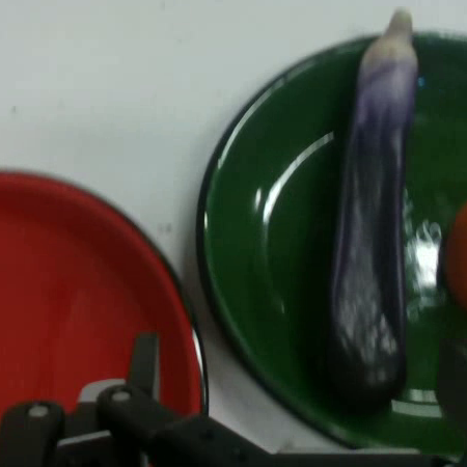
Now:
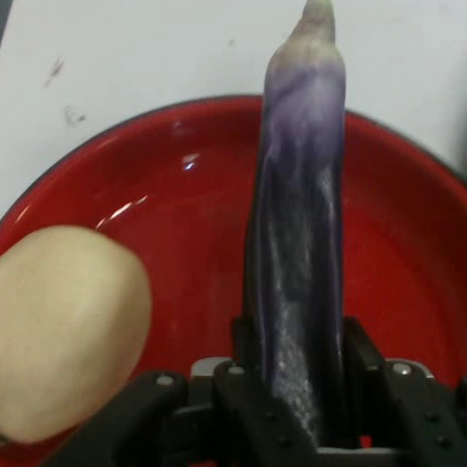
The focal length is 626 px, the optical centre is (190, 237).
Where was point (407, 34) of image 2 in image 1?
[159, 111]
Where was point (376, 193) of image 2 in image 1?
[111, 257]
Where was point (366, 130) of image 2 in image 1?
[95, 206]
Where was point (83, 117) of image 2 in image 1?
out of view
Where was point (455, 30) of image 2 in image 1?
[198, 109]
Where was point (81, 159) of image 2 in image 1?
out of view
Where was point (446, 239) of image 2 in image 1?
[156, 300]
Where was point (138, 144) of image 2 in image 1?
out of view
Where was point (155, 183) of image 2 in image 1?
out of view
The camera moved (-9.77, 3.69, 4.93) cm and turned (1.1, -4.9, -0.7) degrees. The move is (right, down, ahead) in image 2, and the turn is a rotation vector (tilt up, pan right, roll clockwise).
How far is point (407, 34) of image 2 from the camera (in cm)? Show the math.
Same point in image 1: (159, 111)
Lens distortion: small
With the camera's turn undone = (159, 111) rotated by (-1.1, 4.9, 0.7) degrees = (214, 123)
Disparity in x = 214 - 407 = -193 px
Pixels from centre = 214 - 190 = 24 px
Depth = (focal length × move right - pixels from centre × move ahead) / disparity = (626 × (-9.77) - 24 × 4.93) / (-193) = (-6116.02 - 118.32) / (-193) = -6234.34 / (-193) = 32.3 cm
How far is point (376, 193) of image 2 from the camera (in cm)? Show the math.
Same point in image 1: (111, 257)
Lens distortion: small
With the camera's turn undone = (111, 257) rotated by (-1.1, 4.9, 0.7) degrees = (165, 268)
Disparity in x = 165 - 376 = -211 px
Pixels from centre = 165 - 190 = -25 px
Depth = (focal length × move right - pixels from centre × move ahead) / disparity = (626 × (-9.77) - (-25) × 4.93) / (-211) = (-6116.02 - (-123.25)) / (-211) = -5992.77 / (-211) = 28.4 cm
